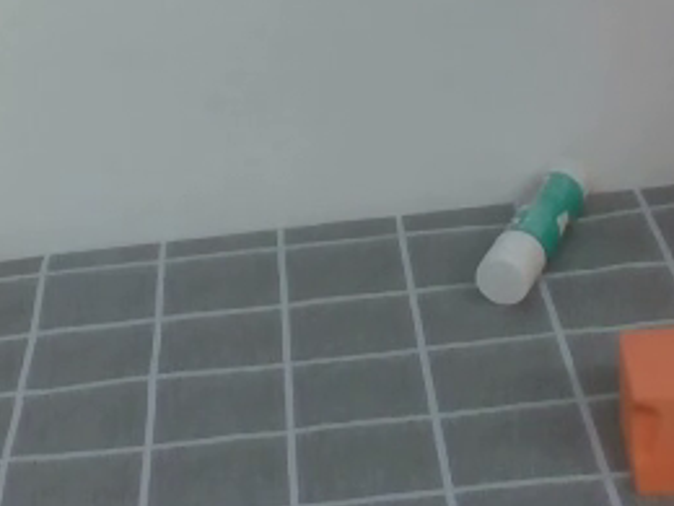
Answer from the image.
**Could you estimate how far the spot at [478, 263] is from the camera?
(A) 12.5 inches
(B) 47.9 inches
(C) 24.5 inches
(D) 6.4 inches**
(C)

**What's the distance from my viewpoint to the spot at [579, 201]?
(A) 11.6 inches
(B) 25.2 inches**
(B)

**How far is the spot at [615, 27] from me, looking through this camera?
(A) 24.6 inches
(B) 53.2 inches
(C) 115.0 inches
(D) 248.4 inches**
(A)

